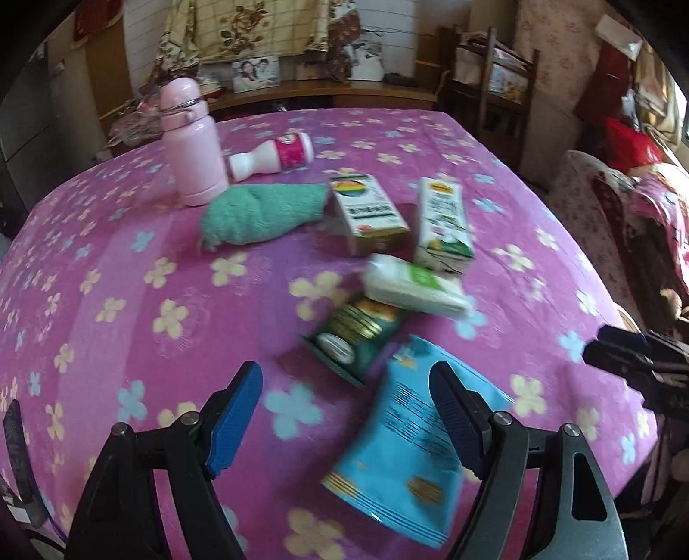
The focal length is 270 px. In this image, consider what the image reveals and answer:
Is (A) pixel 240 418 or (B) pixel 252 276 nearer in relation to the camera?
(A) pixel 240 418

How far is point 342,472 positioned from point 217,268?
7.88 inches

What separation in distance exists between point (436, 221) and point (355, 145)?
0.27 meters

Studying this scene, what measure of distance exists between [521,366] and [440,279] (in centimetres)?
10.1

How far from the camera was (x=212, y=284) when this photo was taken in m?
0.22

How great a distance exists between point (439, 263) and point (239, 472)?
0.700 feet

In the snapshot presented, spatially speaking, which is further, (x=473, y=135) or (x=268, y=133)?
(x=473, y=135)

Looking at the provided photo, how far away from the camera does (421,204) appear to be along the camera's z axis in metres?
0.23

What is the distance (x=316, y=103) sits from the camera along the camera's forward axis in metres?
1.11

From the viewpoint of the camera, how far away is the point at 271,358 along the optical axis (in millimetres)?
179

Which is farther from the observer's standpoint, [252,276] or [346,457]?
[252,276]

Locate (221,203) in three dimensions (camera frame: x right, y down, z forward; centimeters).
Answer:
(-10.9, -8.2, 20.7)

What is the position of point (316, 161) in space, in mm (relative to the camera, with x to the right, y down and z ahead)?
(-41, -201, 357)

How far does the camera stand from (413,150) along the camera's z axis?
15.66 inches

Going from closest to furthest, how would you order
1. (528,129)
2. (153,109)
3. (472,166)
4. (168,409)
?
(168,409), (472,166), (153,109), (528,129)

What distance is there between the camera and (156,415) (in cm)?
14.5

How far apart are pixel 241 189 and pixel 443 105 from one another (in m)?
1.67

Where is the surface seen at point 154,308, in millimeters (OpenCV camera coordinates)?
(-175, 11, 199)

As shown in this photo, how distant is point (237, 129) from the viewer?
1.558 feet

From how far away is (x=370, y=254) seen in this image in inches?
9.36

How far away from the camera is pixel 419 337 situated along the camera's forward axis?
7.03 inches

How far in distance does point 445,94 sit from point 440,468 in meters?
1.80

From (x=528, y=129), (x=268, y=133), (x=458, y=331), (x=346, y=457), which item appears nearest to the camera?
(x=346, y=457)
